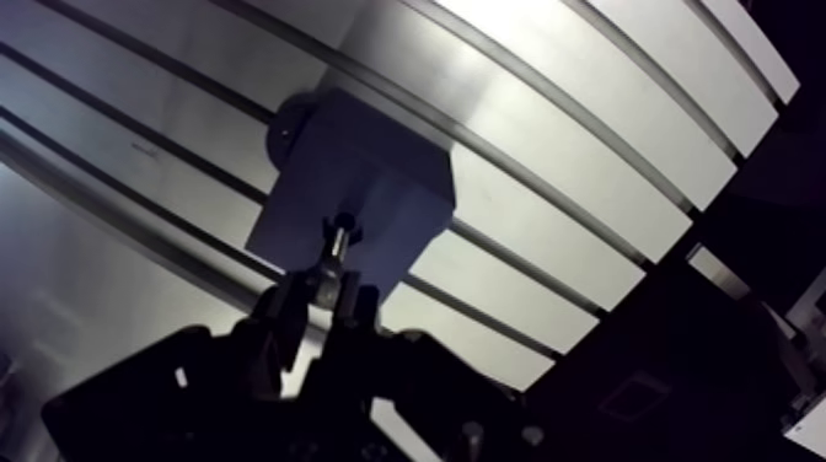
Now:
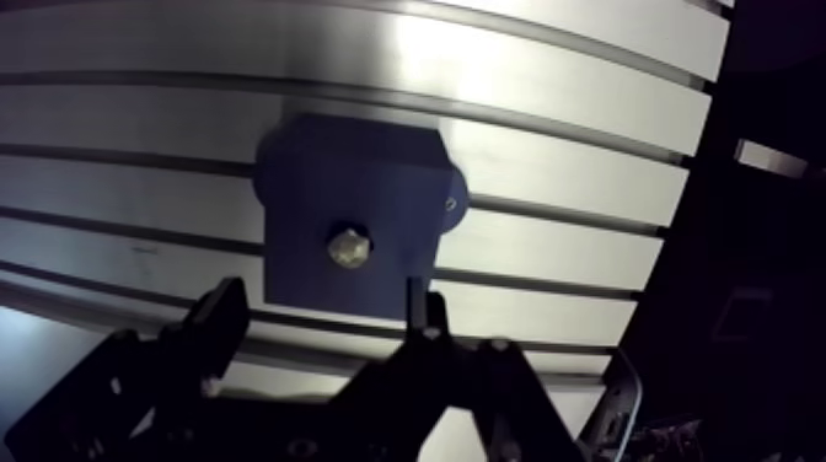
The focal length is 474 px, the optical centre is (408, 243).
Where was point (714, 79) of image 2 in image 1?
[703, 208]
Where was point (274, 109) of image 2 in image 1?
[315, 75]
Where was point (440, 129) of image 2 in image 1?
[451, 153]
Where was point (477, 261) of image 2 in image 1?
[435, 276]
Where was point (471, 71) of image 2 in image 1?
[501, 117]
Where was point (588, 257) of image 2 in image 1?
[530, 309]
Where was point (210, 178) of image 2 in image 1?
[231, 111]
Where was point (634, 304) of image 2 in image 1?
[553, 362]
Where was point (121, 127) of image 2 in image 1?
[167, 29]
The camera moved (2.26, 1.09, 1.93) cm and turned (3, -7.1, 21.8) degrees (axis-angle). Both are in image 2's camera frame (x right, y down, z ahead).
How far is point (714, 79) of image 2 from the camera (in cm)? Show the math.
In image 1: (703, 208)
Lens distortion: too large to triangulate
Depth ≈ 22.9 cm
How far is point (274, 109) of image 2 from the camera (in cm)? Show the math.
In image 1: (315, 75)
Lens distortion: too large to triangulate
Depth ≈ 23.8 cm
